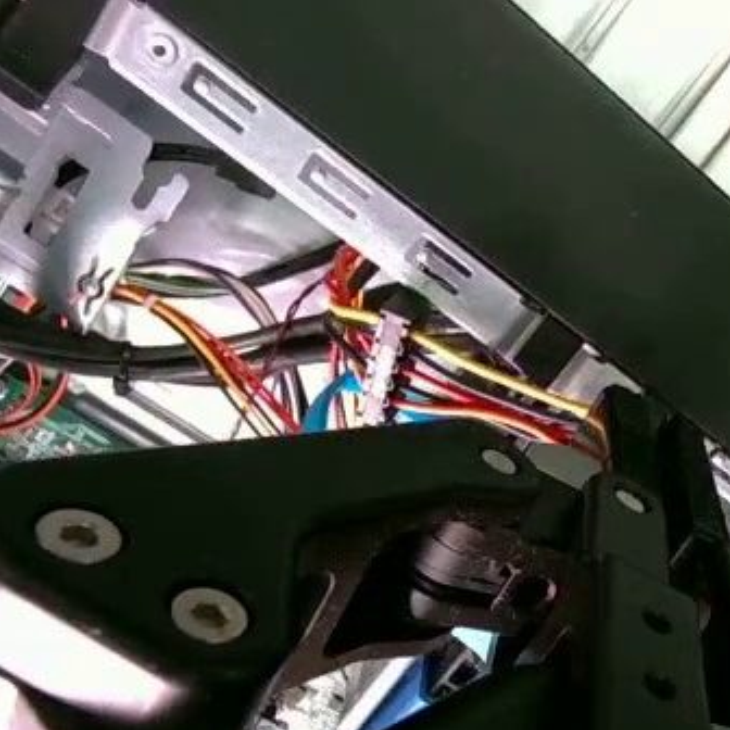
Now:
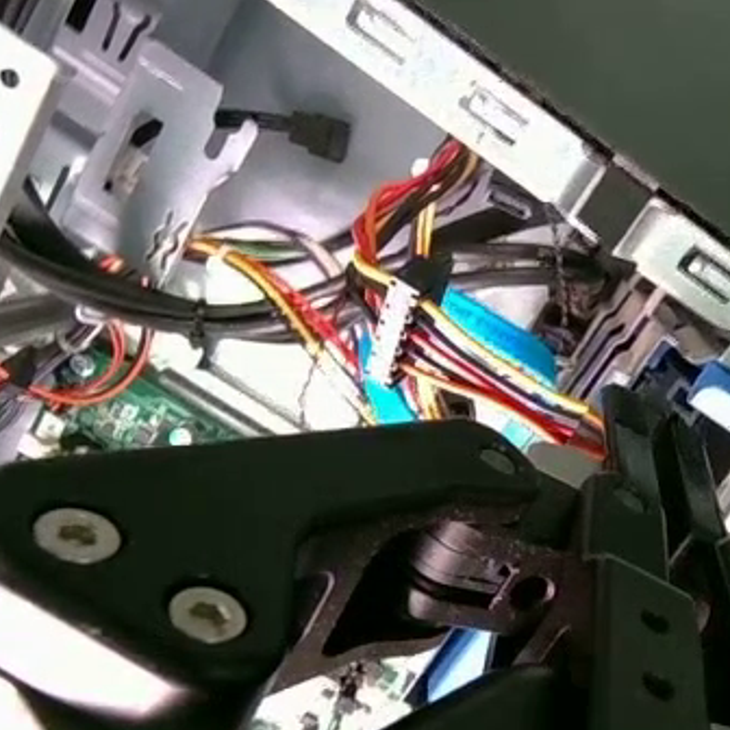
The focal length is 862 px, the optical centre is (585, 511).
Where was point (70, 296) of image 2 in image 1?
out of view
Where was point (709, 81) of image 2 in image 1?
[639, 253]
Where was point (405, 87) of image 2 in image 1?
[353, 237]
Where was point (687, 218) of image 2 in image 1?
[615, 364]
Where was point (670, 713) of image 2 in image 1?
on the gripper
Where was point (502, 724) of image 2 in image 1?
on the gripper
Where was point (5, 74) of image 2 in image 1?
out of view
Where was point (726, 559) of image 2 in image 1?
on the gripper
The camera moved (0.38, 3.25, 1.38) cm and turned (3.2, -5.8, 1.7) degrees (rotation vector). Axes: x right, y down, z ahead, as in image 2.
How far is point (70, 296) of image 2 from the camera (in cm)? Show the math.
Same point in image 1: out of view, so can't triangulate
Depth ≈ 23.6 cm
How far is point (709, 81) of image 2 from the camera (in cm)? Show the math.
Same point in image 1: (639, 253)
Lens distortion: small
Without the rotation = (639, 253) rotated by (-3.2, 5.8, -1.7) degrees = (719, 299)
Disparity in y = 299 - 81 = 218 px
Pixels from centre = 299 - 511 = -212 px
Depth = (focal length · move down - pixels from centre · move ahead) / disparity = (862 · 3.25 - (-212) · 1.38) / 218 = (2801.5 - (-292.56)) / 218 = 3094.06 / 218 = 14.2 cm
